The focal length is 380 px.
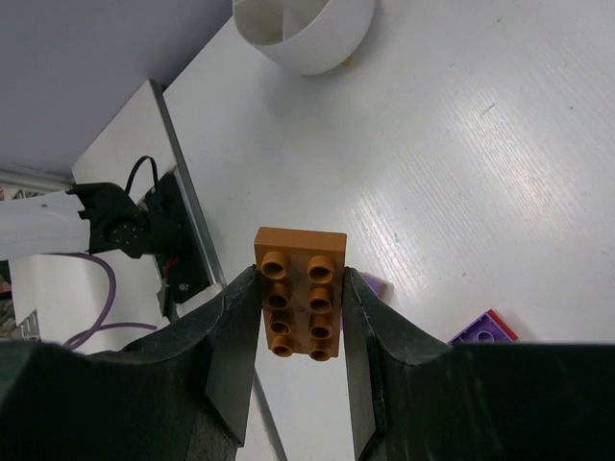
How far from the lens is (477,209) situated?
1.167 ft

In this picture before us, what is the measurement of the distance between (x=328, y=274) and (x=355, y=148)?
12.64 inches

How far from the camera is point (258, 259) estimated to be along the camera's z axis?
0.439 feet

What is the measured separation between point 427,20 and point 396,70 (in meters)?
0.059

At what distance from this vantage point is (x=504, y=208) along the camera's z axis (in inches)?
13.52

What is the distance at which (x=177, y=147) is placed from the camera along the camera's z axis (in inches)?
23.91

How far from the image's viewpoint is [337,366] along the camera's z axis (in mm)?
415

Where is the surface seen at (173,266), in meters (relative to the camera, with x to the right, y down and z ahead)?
(-0.209, 0.056, 0.558)

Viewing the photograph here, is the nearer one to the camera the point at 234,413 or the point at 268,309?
the point at 234,413

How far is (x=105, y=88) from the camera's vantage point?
648mm

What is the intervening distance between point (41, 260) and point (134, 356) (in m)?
0.941

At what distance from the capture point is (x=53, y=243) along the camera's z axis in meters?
0.418

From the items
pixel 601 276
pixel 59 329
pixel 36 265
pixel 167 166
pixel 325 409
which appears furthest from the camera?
pixel 36 265

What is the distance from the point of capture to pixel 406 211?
392mm

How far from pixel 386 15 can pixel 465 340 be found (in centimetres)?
36.0

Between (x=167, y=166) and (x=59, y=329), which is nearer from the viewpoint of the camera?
(x=167, y=166)

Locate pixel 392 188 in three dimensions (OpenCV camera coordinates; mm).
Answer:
(83, -43, 404)

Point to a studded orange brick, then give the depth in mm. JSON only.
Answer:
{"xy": [300, 252], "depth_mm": 130}
